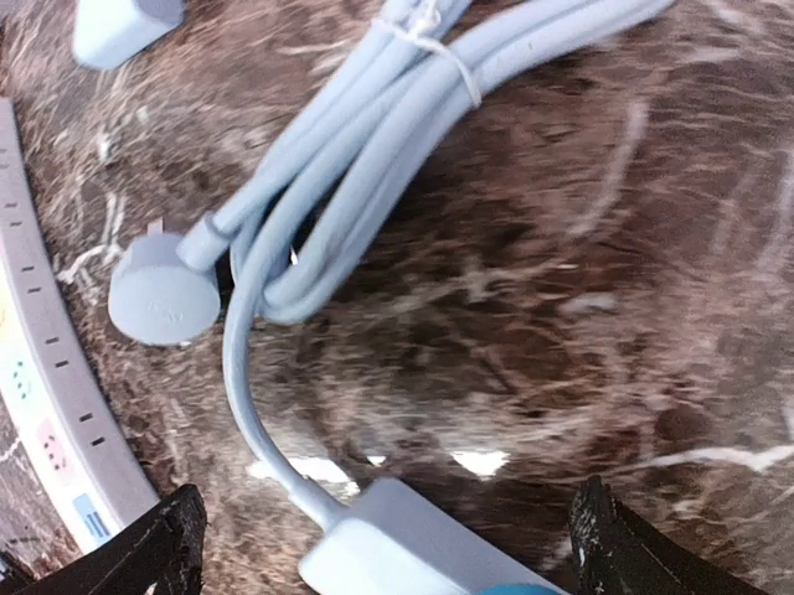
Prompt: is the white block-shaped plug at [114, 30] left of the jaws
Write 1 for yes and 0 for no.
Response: 1

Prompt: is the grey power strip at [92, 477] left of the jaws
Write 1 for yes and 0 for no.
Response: 1

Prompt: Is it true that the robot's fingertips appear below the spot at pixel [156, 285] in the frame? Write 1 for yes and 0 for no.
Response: 1

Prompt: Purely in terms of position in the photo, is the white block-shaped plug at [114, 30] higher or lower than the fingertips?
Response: higher

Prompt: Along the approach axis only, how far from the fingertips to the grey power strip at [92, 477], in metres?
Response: 0.039

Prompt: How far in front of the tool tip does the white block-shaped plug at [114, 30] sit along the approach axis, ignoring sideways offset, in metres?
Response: 0.085

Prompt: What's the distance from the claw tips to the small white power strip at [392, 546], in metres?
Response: 0.017

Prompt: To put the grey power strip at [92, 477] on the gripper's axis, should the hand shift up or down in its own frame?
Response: down

